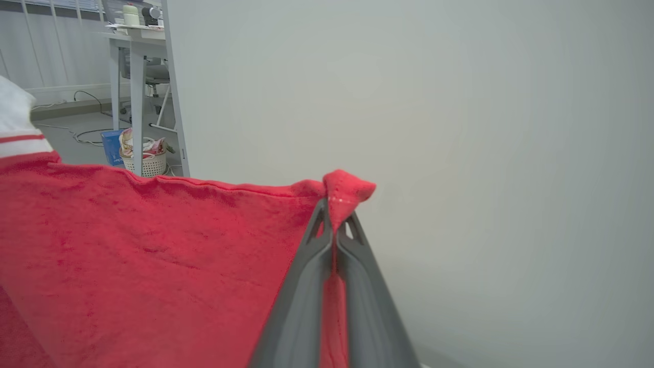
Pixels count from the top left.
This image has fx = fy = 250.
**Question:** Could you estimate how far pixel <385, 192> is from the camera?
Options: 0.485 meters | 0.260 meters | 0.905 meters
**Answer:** 0.485 meters

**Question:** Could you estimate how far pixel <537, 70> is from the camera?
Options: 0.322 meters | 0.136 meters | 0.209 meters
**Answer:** 0.322 meters

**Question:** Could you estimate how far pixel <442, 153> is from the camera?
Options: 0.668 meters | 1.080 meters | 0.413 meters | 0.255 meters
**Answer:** 0.413 meters

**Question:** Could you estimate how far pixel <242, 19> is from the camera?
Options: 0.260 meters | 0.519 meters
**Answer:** 0.519 meters

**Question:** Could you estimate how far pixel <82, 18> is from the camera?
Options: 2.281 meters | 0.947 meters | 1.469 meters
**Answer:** 2.281 meters

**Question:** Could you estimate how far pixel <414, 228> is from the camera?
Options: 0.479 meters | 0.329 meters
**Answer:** 0.479 meters

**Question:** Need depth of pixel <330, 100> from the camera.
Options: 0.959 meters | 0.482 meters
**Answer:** 0.482 meters

